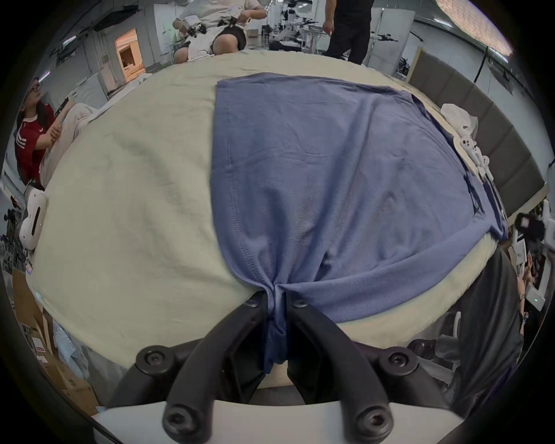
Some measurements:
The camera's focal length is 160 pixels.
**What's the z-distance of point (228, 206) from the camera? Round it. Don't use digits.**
fifteen centimetres

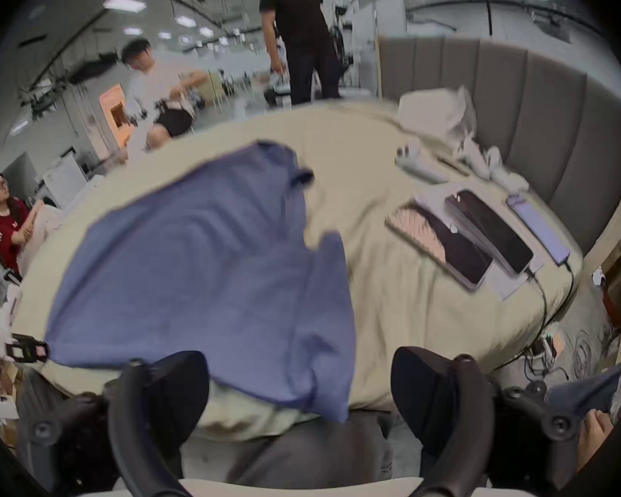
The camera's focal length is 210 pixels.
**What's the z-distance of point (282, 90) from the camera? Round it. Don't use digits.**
three hundred twelve centimetres

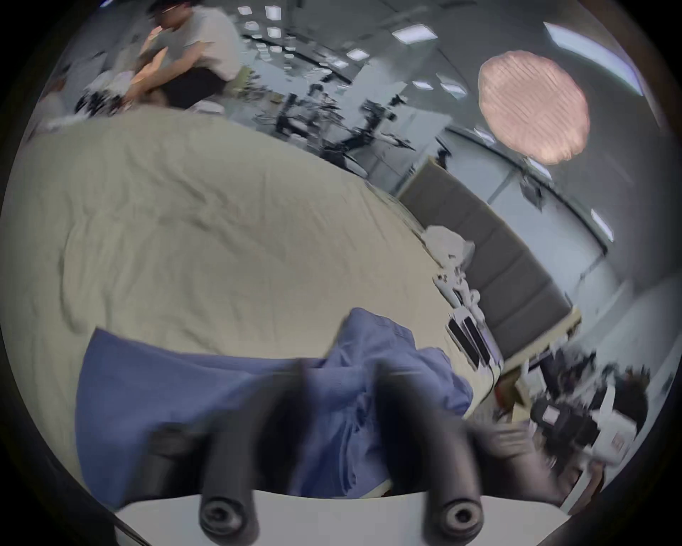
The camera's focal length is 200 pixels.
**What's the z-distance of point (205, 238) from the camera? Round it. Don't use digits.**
twenty-two centimetres

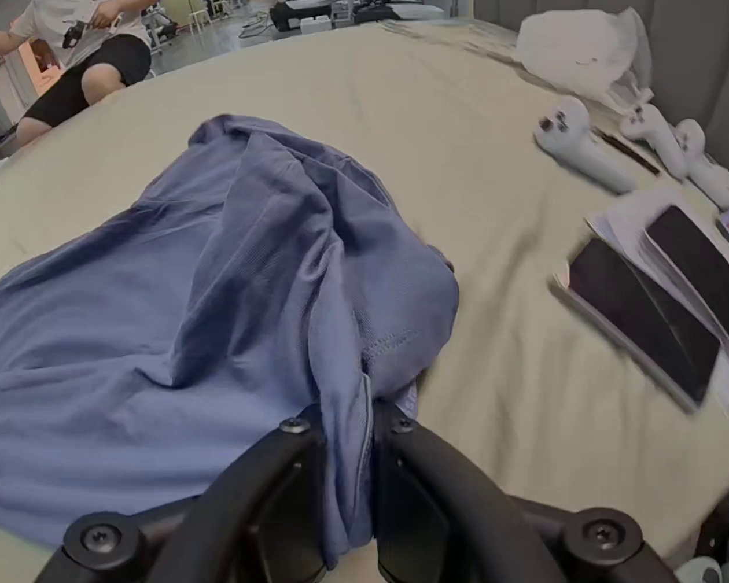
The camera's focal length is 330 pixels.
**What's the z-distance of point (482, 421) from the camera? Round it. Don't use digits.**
sixteen centimetres

